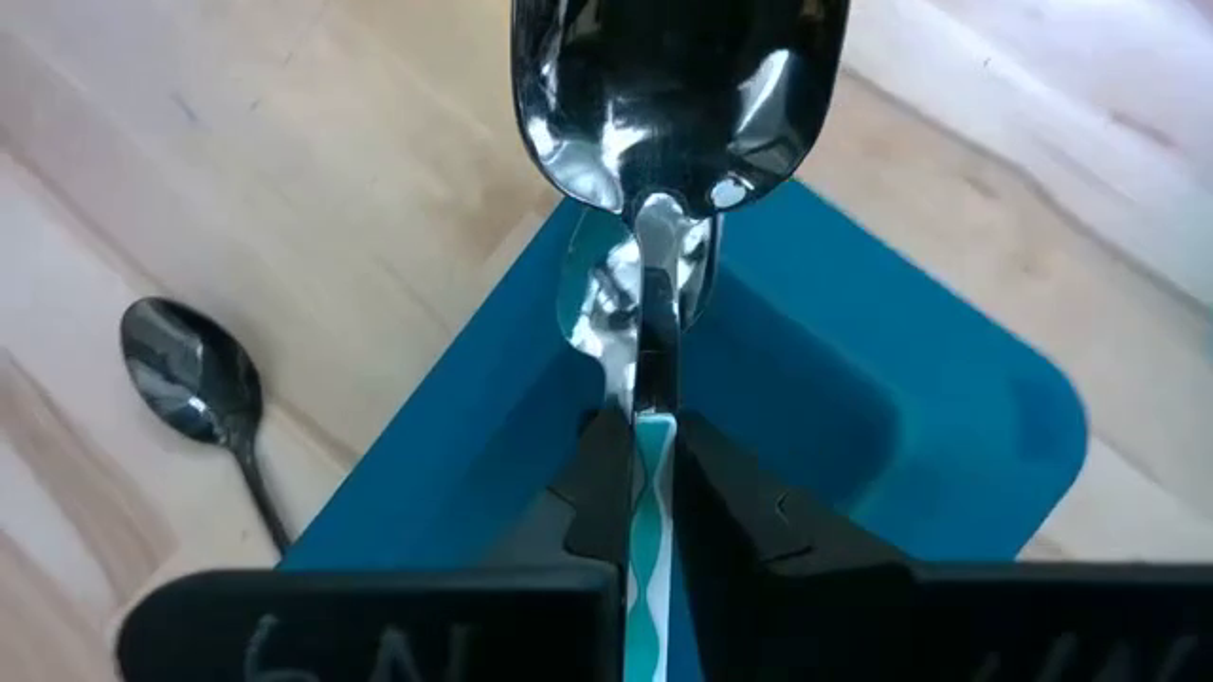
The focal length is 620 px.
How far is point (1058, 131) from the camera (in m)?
0.20
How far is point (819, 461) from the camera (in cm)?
19.6
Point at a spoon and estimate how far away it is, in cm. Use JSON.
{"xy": [192, 368], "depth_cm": 19.4}
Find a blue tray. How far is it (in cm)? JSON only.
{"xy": [882, 394], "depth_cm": 19.4}
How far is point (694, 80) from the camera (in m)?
0.10
